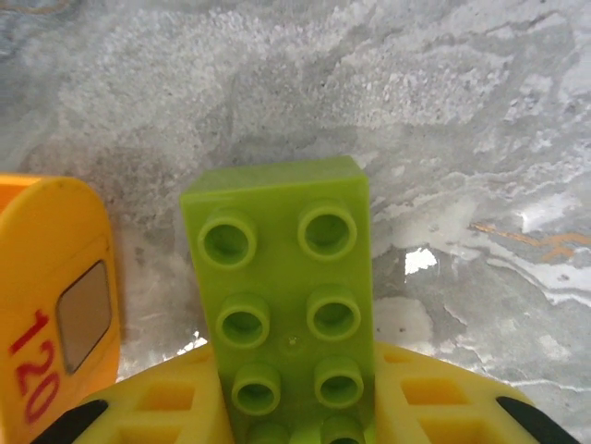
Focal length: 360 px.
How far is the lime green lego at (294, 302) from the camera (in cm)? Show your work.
Real span ≈ 3.1 cm
Edge pixels: (204, 307), (371, 299)
Apparent span = √((371 − 204)² + (307 − 299)²) = 167 px
Distance = focal length × real span / apparent span = 360 × 3.1 / 167 = 6.7 cm
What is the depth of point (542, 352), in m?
0.102
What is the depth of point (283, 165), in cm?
7.7
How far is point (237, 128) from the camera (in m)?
0.083
